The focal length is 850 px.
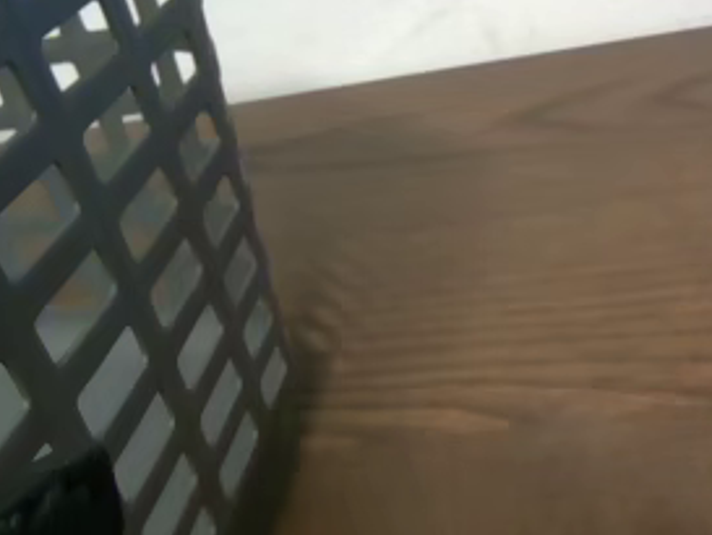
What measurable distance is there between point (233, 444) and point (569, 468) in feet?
0.369

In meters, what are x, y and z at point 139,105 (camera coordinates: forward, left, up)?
(0.233, 0.055, 0.043)

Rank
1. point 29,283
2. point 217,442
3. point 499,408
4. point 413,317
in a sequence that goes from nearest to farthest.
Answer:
point 29,283
point 217,442
point 499,408
point 413,317

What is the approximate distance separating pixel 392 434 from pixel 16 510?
249 mm

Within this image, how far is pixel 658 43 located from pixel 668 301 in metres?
0.272

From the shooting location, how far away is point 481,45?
588 millimetres

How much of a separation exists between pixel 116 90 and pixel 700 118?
1.133 feet

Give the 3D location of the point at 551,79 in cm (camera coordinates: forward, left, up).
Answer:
(54.0, -12.9, 12.4)

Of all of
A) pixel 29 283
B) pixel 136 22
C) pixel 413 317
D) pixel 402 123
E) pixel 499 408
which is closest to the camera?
pixel 29 283

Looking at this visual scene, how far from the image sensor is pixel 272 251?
18.13 inches

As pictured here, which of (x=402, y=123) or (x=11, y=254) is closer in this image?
(x=11, y=254)

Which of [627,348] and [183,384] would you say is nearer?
[183,384]

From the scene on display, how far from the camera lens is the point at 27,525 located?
3.62 inches

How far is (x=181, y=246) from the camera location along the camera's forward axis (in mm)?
255

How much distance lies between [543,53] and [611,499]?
379 mm

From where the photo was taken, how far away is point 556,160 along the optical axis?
1.493 feet

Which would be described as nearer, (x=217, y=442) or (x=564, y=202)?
(x=217, y=442)

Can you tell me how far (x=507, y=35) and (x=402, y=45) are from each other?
75 mm

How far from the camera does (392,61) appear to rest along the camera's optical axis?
23.85 inches

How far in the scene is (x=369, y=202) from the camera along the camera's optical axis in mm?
473

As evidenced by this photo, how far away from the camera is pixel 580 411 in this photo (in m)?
0.311

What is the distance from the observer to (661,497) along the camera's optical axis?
27.2 cm

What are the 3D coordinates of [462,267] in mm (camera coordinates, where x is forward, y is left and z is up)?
(402, -52, 0)
